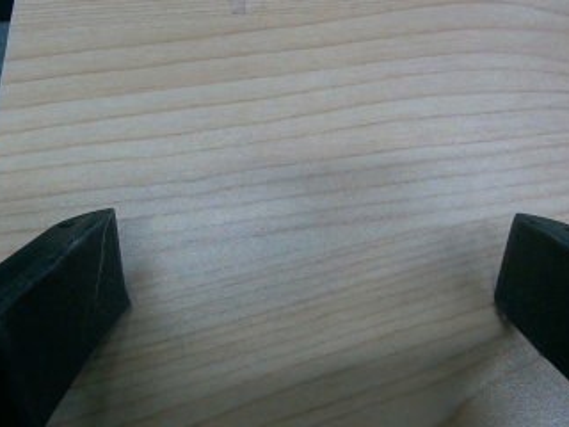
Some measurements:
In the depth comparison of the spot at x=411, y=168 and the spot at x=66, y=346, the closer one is the spot at x=66, y=346.
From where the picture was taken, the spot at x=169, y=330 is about 3.8 inches away.
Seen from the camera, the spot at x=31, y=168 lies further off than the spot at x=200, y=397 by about 0.9 inches.
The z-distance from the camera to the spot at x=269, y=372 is 3.7 inches.
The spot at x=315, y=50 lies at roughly 5.3 inches from the camera.
